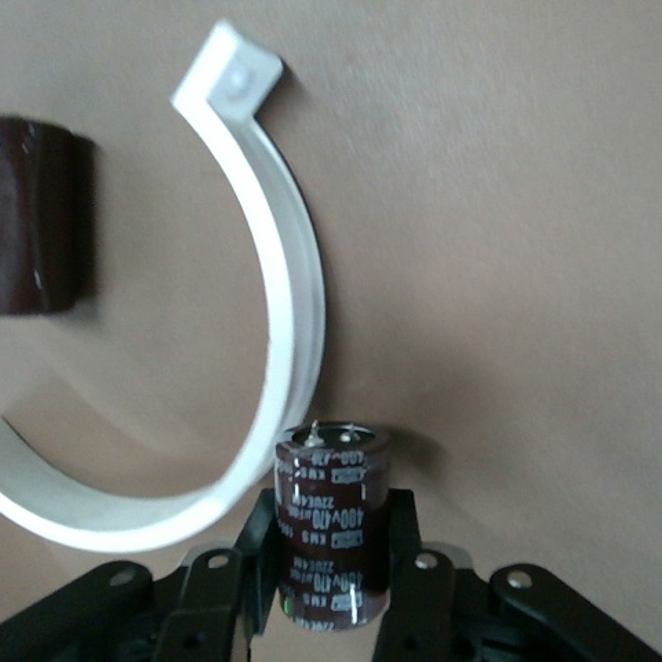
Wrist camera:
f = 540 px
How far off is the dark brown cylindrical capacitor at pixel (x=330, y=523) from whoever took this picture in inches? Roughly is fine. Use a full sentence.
From the lens, the dark brown cylindrical capacitor at pixel (x=330, y=523) is about 5 in away.
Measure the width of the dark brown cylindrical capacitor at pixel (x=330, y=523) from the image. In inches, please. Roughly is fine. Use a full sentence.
For the dark brown cylindrical capacitor at pixel (x=330, y=523), the width is 1 in.
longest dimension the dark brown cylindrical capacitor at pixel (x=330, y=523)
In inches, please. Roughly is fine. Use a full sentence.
The object referred to as the dark brown cylindrical capacitor at pixel (x=330, y=523) is roughly 2 in long.
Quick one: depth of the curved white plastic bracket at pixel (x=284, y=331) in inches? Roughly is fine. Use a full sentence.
The z-distance from the camera to the curved white plastic bracket at pixel (x=284, y=331) is 6 in.
